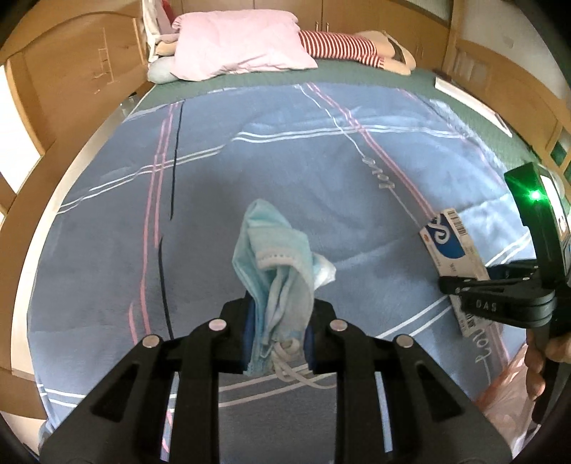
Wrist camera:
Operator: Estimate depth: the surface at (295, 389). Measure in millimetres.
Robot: 135 mm.
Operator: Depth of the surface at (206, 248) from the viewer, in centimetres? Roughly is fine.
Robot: 21 cm.
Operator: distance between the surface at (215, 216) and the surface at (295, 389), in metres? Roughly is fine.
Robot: 0.18 m.
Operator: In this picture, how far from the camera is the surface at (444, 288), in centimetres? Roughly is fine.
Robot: 17 cm.
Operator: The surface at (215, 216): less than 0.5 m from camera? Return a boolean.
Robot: True
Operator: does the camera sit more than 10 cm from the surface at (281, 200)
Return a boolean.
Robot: True
